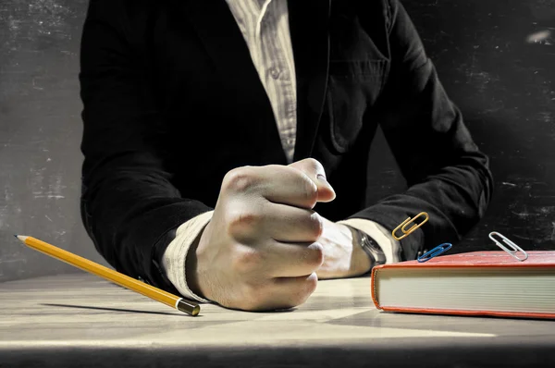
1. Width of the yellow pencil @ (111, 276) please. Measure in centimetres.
0.8cm
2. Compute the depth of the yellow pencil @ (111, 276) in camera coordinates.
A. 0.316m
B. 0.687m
B
